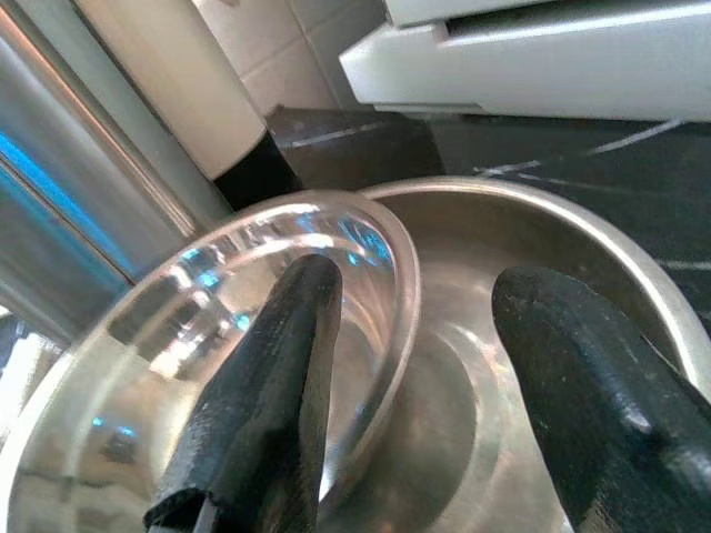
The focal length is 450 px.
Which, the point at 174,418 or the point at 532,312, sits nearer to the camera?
the point at 532,312

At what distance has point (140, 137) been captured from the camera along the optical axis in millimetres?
196

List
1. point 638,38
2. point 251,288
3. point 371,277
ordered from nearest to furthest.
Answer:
point 371,277, point 251,288, point 638,38

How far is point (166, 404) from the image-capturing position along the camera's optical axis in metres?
0.171

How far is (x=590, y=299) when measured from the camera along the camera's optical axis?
74 mm

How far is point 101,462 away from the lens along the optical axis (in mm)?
147

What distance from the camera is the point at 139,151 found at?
198 millimetres

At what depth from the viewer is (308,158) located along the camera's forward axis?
1.189 feet

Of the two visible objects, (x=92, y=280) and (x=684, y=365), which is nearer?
(x=684, y=365)

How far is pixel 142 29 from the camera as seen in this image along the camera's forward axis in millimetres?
268

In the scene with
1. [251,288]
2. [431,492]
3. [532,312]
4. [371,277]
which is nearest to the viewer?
[532,312]

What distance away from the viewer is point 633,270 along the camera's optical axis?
121mm

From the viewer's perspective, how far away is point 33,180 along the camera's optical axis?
0.174 m

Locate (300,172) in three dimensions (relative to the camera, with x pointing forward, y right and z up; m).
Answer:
(0.346, -0.043, 0.067)

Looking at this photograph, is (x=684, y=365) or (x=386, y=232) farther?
(x=386, y=232)

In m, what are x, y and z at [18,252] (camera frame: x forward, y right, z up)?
(0.192, -0.147, 0.002)

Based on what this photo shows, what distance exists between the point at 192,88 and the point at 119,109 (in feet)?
0.398

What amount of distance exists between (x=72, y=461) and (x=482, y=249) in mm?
160

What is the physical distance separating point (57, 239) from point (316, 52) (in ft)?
1.346

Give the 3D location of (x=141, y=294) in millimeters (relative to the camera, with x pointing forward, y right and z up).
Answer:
(184, -89, -15)

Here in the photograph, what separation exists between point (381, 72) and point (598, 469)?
0.405 metres

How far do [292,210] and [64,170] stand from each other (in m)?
0.096

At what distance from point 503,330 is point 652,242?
10.1cm
